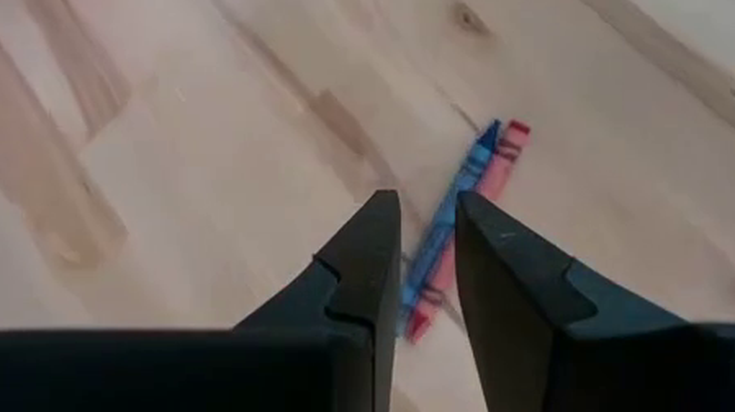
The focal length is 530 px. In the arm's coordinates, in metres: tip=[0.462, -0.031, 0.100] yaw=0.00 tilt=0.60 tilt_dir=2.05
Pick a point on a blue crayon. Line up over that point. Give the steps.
Blue crayon: pixel (478, 157)
Going straight down, the gripper lands at: (490, 222)
Gap right in the image ≈ -0.003 m
Gap up in the image ≈ 0.025 m
Image right, in the arm's axes = (cos(yaw), sin(yaw)) = (cos(0.00), sin(0.00)) = (1.000, 0.000)
Image up, in the arm's axes = (-sin(yaw), cos(yaw)) = (0.000, 1.000)
Move = gap right * image right + gap up * image up = -0.003 * (1.000, 0.000) + 0.025 * (0.000, 1.000) = (-0.003, 0.025) m
New position = tip + move = (0.462, -0.031) + (-0.003, 0.025) = (0.459, -0.006) m
Distance to move = sqrt((-0.003)^2 + 0.025^2) = 0.025 m
Already lined up (within 0.02 m)? 0.025 >= 0.02, so no
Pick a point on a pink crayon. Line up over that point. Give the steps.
Pink crayon: pixel (514, 139)
Going straight down, the gripper lands at: (490, 222)
Gap right in the image ≈ 0.010 m
Gap up in the image ≈ 0.032 m
Image right, in the arm's axes = (cos(yaw), sin(yaw)) = (cos(0.00), sin(0.00)) = (1.000, 0.000)
Image up, in the arm's axes = (-sin(yaw), cos(yaw)) = (0.000, 1.000)
Move = gap right * image right + gap up * image up = 0.010 * (1.000, 0.000) + 0.032 * (0.000, 1.000) = (0.010, 0.032) m
New position = tip + move = (0.462, -0.031) + (0.010, 0.032) = (0.472, 0.001) m
Distance to move = sqrt(0.010^2 + 0.032^2) = 0.034 m
Already lined up (within 0.02 m)? 0.034 >= 0.02, so no
